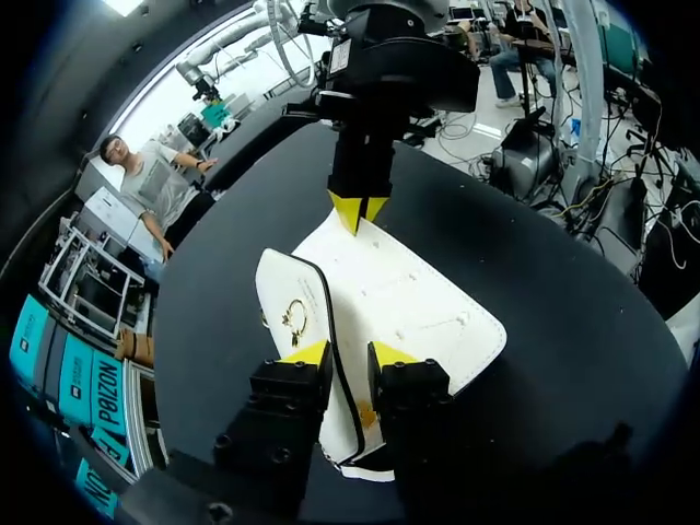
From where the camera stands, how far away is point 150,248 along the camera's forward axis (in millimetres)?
3049

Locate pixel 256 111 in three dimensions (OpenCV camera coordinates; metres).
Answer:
(-0.807, -1.298, 1.587)

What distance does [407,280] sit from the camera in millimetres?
153

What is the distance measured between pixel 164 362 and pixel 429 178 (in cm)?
60.9

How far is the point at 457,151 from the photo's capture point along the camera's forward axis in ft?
4.839

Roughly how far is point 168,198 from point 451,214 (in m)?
1.763

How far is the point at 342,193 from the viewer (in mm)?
187

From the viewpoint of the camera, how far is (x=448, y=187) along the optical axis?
0.254 meters

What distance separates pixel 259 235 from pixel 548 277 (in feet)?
1.355

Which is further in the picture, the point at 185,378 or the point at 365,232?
the point at 185,378

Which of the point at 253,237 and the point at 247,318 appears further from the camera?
the point at 253,237

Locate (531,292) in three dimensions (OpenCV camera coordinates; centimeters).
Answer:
(15.9, 2.8, 15.6)

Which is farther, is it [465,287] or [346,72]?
[465,287]

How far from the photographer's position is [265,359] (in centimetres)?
24.4

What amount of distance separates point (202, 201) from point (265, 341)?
140.8cm

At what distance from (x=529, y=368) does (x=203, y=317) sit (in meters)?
0.458

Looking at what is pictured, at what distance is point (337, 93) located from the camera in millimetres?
122

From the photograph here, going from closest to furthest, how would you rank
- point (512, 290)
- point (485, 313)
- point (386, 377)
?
point (386, 377) < point (485, 313) < point (512, 290)

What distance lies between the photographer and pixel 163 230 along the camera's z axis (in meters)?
1.193

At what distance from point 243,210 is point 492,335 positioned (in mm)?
514

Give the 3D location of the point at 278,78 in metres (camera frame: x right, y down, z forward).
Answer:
(-1.396, -3.576, 3.340)

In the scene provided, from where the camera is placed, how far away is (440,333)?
0.121m

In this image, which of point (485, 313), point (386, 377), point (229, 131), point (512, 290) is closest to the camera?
point (386, 377)
